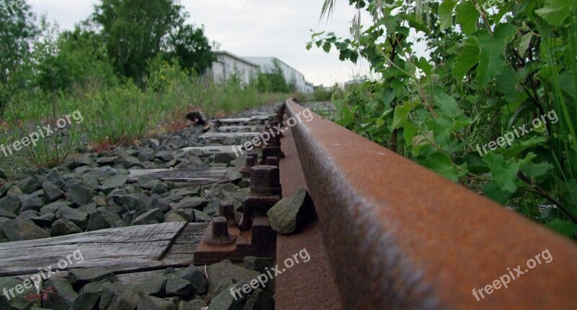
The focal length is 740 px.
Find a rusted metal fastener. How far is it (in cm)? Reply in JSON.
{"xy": [261, 194], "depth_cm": 107.8}
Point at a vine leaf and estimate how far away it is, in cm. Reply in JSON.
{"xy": [493, 52], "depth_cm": 98.9}
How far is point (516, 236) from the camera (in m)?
0.879
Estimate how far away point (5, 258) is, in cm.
109.0
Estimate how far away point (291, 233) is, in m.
1.031
